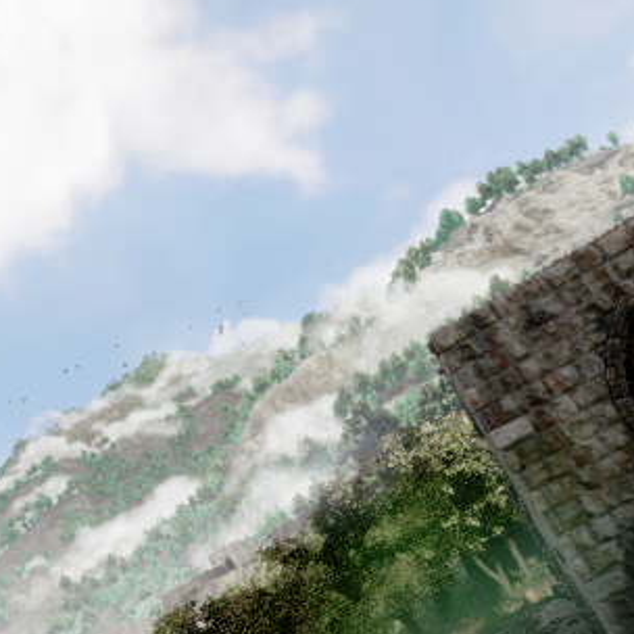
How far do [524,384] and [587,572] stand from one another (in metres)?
3.34

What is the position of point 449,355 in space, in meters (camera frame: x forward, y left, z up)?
(12.70, -2.37, -0.83)

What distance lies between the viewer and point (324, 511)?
75.3 feet

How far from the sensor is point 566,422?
1204cm

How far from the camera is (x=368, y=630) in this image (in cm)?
1300

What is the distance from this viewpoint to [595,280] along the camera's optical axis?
12478 mm

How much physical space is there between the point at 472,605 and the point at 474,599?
2.66ft

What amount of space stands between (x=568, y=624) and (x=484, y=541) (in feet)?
30.7

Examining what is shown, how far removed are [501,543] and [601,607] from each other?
90.0 ft

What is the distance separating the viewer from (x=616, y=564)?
11376 mm

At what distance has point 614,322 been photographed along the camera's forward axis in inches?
479

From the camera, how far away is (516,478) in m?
13.3

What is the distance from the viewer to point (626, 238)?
1253 centimetres

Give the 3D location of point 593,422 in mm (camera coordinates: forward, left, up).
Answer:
(11953, -4667, -1929)

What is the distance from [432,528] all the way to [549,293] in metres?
12.9

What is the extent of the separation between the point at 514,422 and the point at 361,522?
41.3ft

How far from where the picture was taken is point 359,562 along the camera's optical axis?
22.1 meters

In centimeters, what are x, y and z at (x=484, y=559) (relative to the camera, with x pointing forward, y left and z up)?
(3686, -914, -1375)
